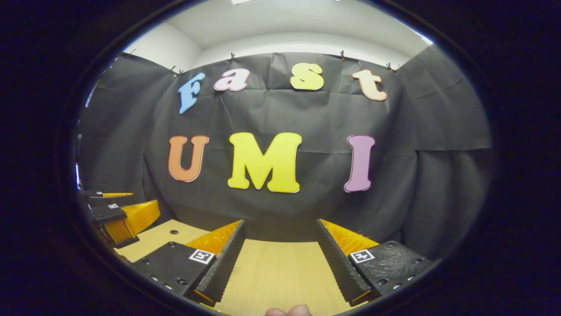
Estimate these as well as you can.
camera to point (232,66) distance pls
Looking through the camera, point (232,66) is about 59.1 centimeters away.
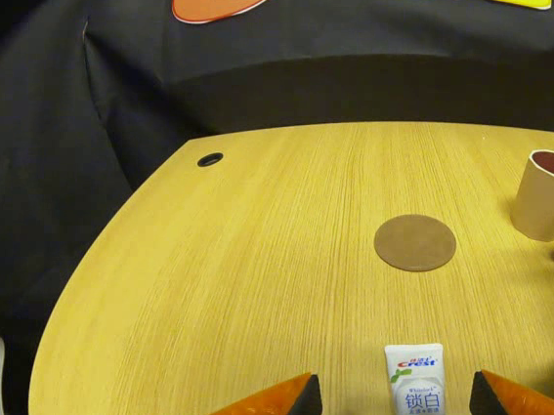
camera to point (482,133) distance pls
Looking through the camera, point (482,133) is about 47.6 centimeters away.
